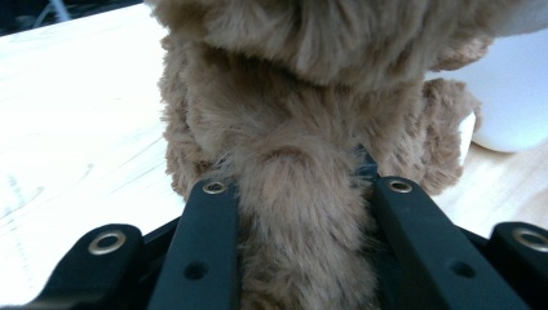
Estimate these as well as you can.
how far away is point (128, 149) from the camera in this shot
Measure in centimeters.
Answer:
22.0 centimeters.
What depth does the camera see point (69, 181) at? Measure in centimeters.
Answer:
19.8 centimeters.
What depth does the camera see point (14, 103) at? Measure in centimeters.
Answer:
24.5 centimeters.
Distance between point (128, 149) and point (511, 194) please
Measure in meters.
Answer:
0.294 meters.
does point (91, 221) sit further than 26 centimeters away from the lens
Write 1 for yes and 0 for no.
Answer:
0
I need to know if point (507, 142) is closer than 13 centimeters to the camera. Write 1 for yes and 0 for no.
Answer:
0
